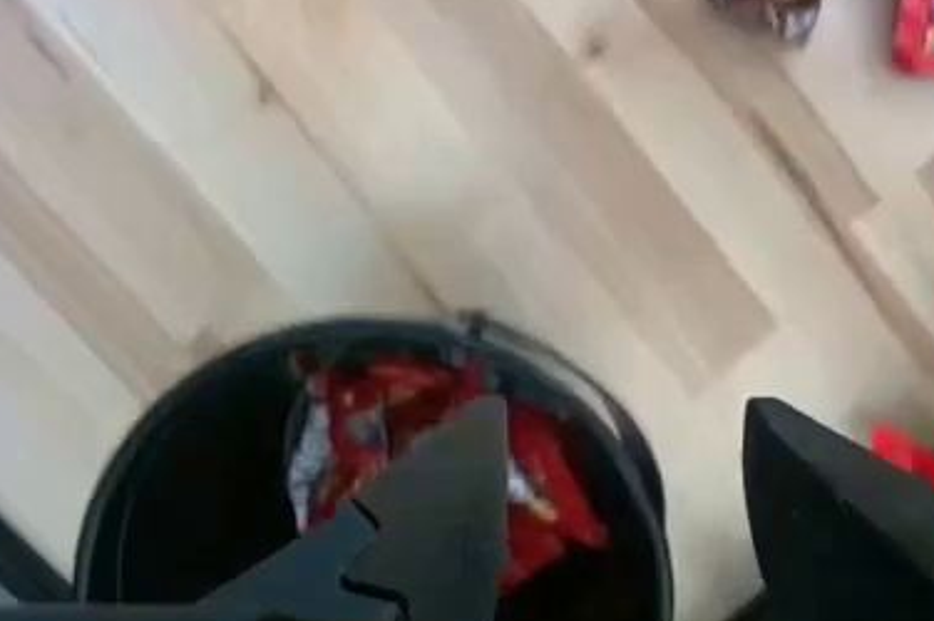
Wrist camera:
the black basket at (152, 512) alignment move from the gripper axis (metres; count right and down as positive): (-0.12, 0.07)
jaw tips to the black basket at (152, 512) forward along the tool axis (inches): 3
